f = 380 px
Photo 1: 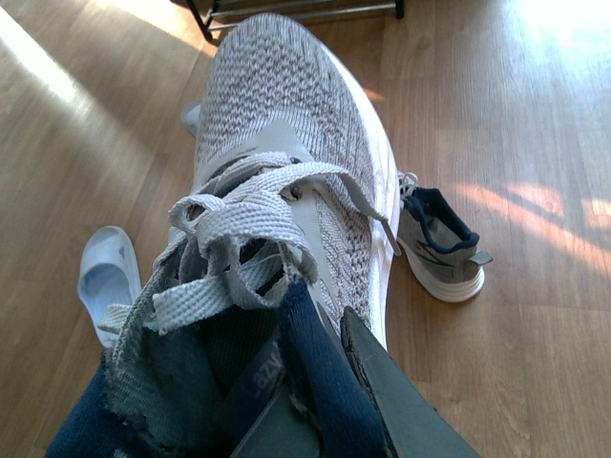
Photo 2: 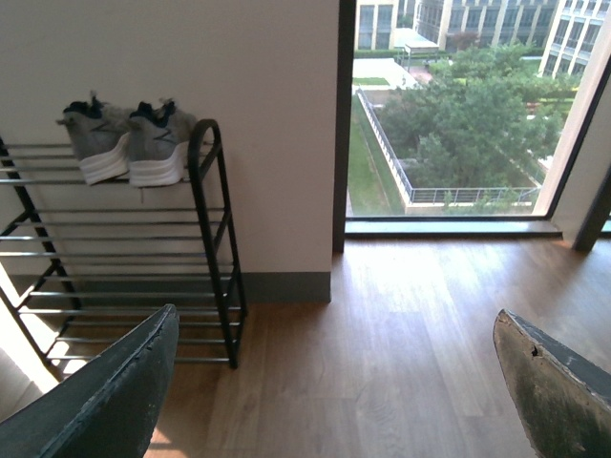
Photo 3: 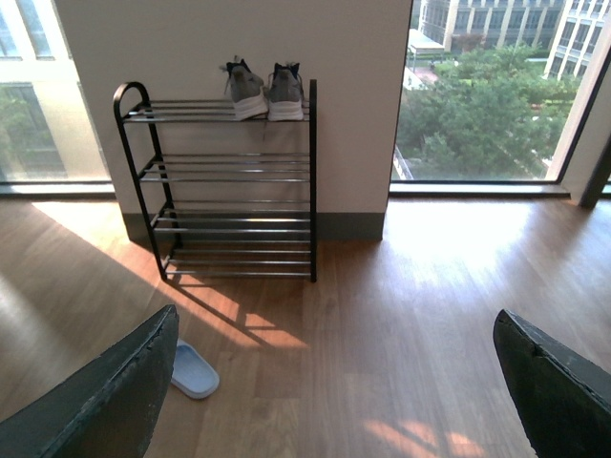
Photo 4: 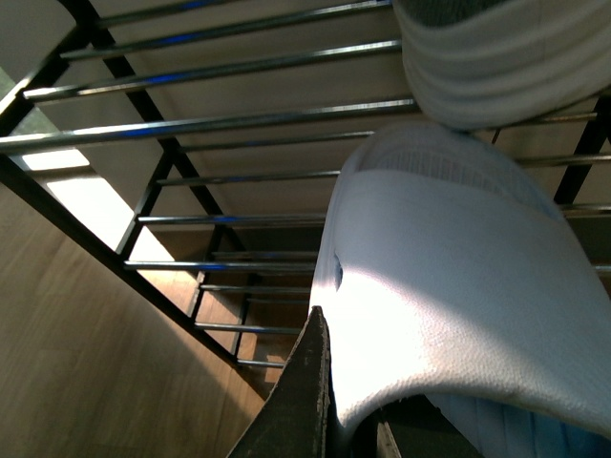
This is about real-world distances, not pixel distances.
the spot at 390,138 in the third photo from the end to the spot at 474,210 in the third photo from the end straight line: 17.3 in
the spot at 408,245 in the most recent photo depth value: 3.4 in
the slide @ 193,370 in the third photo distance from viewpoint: 35.4 in
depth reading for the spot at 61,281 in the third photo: 46.3 in
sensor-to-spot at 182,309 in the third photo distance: 42.1 in
